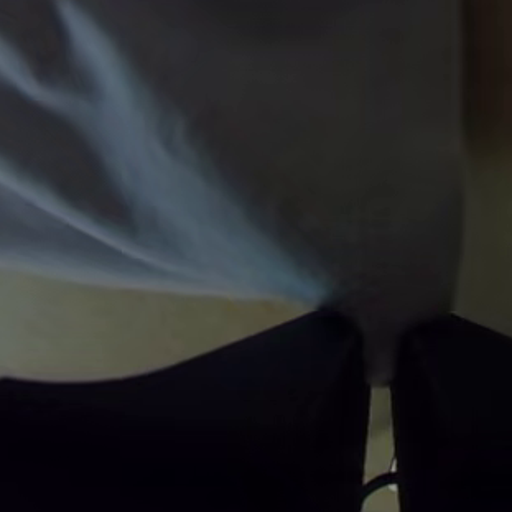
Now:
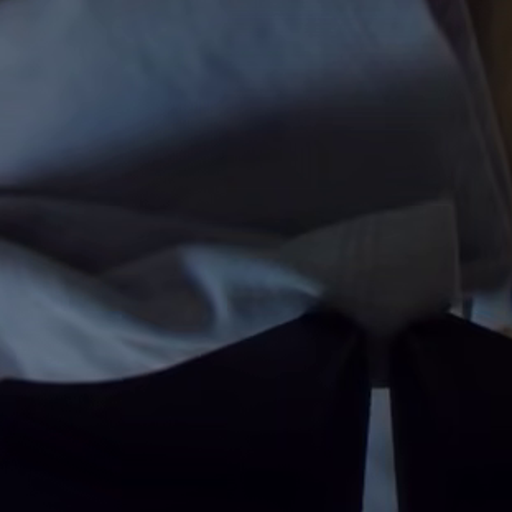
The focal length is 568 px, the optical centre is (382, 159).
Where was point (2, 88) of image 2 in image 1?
out of view
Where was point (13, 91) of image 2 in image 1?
out of view
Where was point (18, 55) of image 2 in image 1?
out of view
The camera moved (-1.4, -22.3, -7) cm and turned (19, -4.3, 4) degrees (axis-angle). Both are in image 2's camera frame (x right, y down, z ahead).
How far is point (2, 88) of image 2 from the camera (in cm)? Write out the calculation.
Same point in image 1: out of view, so can't triangulate
Estimated depth ≈ 12.4 cm
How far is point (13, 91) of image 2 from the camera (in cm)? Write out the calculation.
Same point in image 1: out of view, so can't triangulate
Estimated depth ≈ 12.3 cm
